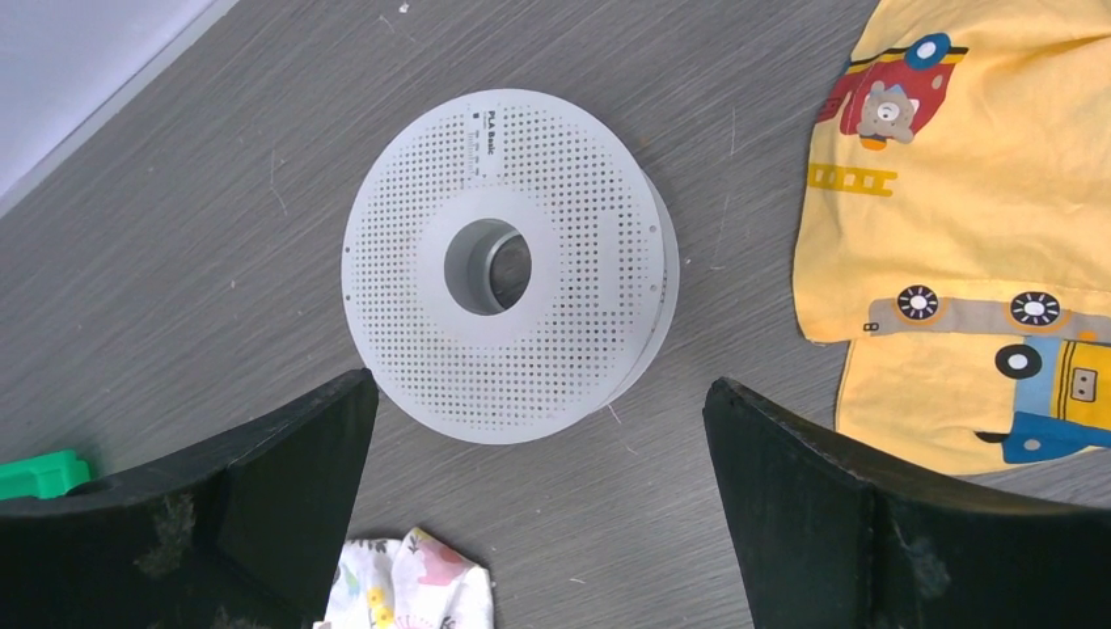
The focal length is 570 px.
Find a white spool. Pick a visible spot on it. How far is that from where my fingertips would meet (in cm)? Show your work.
Where the fingertips would meet: pixel (537, 390), depth ≈ 14.9 cm
White spool: pixel (507, 167), depth ≈ 31.4 cm
Forward = object depth − fingertip depth = 31.4 − 14.9 = 16.5 cm
Right of the fingertips ≈ -2.0 cm
Down from the fingertips ≈ -10.3 cm
Distance = √(forward² + right² + down²) = √(16.5² + (-2.0)² + (-10.3)²) = 19.6 cm
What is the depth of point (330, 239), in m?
0.437
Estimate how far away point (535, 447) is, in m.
0.379
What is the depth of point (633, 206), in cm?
29.0
